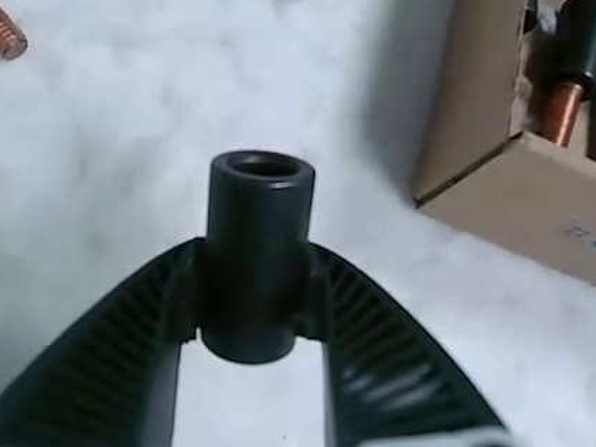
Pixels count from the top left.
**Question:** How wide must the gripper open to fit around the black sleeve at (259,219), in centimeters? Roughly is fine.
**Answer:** Around 2 cm.

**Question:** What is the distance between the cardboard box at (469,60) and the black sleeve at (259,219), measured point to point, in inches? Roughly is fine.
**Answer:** Around 4 in.

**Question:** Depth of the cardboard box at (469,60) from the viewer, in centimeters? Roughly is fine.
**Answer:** Around 20 cm.

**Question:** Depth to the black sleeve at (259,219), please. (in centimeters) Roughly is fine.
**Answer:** Around 12 cm.

